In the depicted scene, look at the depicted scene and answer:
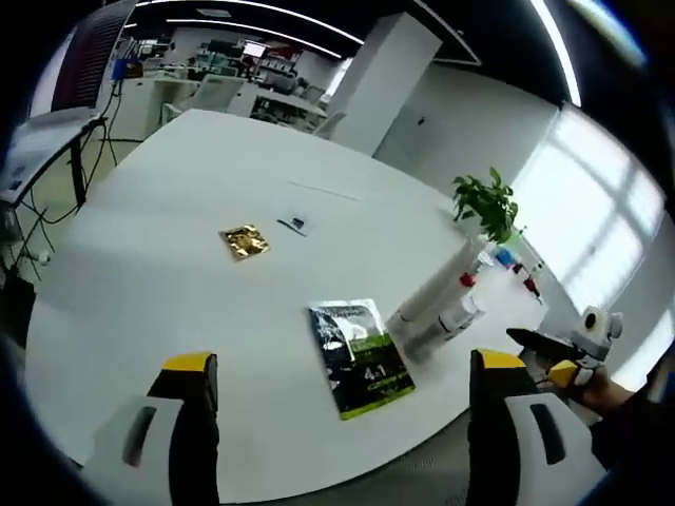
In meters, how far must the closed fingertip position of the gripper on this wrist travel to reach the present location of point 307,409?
0.134

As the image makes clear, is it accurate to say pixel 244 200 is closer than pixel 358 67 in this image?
Yes

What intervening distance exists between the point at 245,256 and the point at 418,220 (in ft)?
2.041

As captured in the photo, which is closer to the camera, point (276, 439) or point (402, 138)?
point (276, 439)

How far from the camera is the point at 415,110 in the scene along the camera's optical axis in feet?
9.743

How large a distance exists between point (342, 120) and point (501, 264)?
2530mm

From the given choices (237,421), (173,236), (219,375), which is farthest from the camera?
(173,236)

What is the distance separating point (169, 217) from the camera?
0.891 ft

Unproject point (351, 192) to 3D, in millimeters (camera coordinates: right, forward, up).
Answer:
(29, 654, 181)

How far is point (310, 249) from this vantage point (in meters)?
0.377

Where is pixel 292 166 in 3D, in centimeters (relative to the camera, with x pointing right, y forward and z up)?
(-14.6, 61.1, 25.5)

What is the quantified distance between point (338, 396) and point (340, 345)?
0.068 metres

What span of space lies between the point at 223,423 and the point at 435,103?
385.2 centimetres

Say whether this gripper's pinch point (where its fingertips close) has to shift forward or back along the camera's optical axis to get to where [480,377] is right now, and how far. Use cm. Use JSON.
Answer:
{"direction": "back", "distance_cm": 5.5}

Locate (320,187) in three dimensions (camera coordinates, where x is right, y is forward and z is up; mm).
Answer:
(-59, 580, 176)

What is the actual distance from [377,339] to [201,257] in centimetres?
26.7

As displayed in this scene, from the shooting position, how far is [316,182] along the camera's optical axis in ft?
1.938

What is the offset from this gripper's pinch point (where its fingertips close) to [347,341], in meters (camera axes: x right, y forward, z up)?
(0.009, 0.146, -0.063)

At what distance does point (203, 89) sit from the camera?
1.001 meters

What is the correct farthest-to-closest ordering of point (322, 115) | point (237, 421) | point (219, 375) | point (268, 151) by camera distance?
1. point (322, 115)
2. point (268, 151)
3. point (219, 375)
4. point (237, 421)

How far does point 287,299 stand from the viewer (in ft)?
0.927

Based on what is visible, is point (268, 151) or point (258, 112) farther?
point (258, 112)

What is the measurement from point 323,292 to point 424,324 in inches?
6.10

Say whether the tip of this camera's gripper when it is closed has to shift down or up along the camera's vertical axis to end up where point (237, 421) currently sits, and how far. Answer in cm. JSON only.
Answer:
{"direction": "down", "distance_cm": 10.8}

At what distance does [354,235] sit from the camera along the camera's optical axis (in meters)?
0.477

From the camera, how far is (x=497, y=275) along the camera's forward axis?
81.9 cm

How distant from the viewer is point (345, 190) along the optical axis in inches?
25.24
